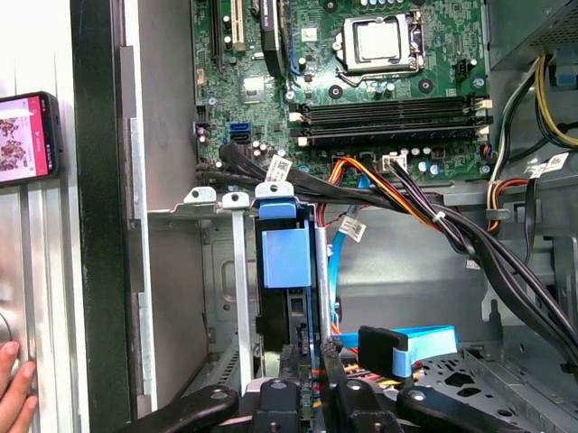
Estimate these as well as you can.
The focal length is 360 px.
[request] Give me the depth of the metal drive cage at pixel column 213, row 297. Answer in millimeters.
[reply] About 318 millimeters
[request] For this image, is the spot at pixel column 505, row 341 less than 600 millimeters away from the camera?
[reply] Yes
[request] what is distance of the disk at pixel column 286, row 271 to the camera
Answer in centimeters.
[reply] About 16.2 centimeters
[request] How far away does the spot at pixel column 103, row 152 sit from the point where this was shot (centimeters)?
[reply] About 14.9 centimeters
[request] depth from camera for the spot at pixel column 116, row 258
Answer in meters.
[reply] About 0.149 meters
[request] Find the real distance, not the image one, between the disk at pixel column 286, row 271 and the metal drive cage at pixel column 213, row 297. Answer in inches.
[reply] About 6.9 inches
